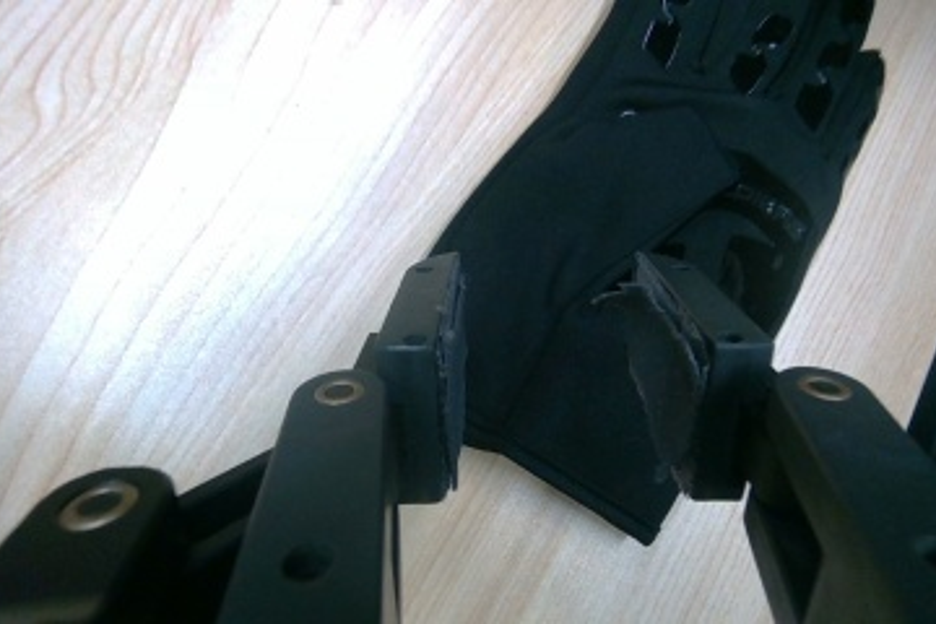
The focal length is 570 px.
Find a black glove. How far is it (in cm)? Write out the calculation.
Pixel: (687, 149)
Edges: (522, 137), (792, 295)
Size in pixels = sqrt((792 - 522)^2 + (295 - 137)^2) = 313 px
True size: about 9.6 cm
Depth = focal length * true size / size in pixels = 570 * 9.6 / 313 = 17.5 cm
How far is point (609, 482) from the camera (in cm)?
15.0
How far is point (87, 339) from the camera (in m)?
0.153
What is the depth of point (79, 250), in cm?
15.8
